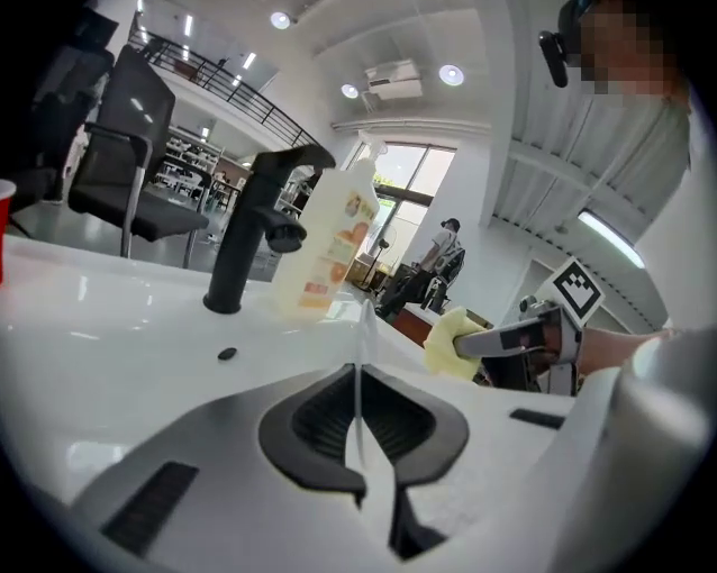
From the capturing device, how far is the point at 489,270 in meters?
2.797

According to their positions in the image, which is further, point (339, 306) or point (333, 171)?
point (339, 306)

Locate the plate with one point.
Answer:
(360, 356)

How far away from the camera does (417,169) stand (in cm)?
390.8

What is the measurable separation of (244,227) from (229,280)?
0.060 metres

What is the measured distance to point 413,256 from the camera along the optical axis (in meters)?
3.552

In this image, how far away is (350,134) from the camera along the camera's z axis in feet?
15.705

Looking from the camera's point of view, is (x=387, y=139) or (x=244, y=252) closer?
(x=244, y=252)

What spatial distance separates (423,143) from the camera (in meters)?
3.809

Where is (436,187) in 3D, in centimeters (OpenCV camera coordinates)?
(196.1, -248.1, 365.3)

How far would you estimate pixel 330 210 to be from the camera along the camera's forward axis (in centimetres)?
20.4

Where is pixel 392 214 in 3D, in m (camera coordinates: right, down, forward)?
(0.914, -1.928, 4.241)

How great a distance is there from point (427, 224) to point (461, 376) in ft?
12.575

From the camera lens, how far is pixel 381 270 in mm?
3709

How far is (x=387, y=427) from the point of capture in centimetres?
7.8

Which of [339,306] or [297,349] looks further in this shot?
[339,306]

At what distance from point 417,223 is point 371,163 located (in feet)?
13.621

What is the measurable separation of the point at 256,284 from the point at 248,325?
3.82 inches
